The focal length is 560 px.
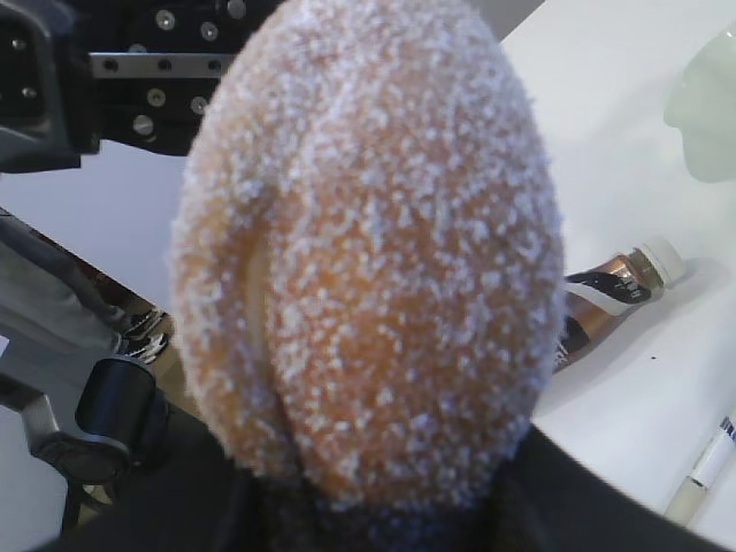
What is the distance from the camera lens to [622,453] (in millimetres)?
353

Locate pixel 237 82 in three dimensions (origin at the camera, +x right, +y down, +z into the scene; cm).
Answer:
(-1.7, -2.2, 7.1)

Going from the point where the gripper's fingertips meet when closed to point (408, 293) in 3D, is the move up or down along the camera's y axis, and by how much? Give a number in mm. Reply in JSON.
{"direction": "up", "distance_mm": 21}

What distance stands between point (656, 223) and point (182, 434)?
42.9 centimetres

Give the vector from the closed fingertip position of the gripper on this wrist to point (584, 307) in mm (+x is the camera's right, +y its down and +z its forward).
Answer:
(145, 10, 259)

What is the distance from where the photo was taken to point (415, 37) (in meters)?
0.07

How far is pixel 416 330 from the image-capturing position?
0.211 ft

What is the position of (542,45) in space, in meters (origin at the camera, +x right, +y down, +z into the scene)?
(0.215, -0.260, 0.708)

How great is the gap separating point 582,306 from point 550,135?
26.8 centimetres

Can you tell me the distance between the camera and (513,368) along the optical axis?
6.8 cm

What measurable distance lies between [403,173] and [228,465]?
0.05m

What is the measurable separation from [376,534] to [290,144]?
49 mm

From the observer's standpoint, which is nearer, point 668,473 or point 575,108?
point 668,473

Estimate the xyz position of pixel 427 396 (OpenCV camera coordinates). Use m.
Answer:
(0.007, 0.017, 0.066)

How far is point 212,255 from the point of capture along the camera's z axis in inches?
2.66

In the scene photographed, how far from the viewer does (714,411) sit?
335mm

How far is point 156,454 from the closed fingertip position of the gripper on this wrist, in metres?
0.41

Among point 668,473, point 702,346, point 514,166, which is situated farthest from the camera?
point 702,346

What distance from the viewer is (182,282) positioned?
0.07m

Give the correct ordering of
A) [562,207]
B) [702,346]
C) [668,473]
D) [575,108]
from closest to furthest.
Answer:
[668,473] → [702,346] → [562,207] → [575,108]

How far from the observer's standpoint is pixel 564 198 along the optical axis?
52.1 centimetres

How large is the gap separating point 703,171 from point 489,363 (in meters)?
0.45

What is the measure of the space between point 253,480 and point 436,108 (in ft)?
0.18

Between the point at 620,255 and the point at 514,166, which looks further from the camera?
the point at 620,255

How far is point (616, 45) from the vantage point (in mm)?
608

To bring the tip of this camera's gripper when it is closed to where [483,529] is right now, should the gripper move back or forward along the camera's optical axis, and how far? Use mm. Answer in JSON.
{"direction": "back", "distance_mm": 40}
